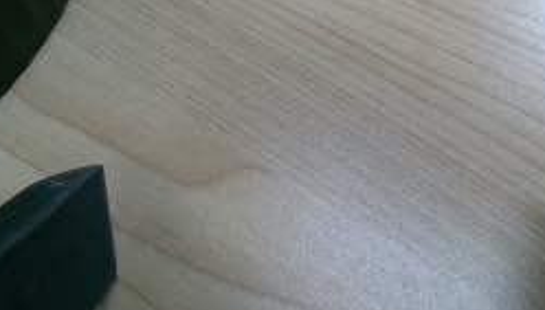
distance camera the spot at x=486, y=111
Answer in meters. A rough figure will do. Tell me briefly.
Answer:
The distance from the camera to the spot at x=486, y=111 is 0.11 meters.
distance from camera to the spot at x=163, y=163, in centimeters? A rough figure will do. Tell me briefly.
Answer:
The spot at x=163, y=163 lies at roughly 11 centimeters from the camera.
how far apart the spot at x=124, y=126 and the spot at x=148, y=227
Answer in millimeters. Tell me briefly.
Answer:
Taking depth into account, the spot at x=124, y=126 and the spot at x=148, y=227 are 26 millimeters apart.
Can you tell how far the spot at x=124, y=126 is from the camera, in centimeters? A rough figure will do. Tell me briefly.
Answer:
The spot at x=124, y=126 lies at roughly 11 centimeters from the camera.
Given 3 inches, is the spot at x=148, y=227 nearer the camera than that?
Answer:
nope
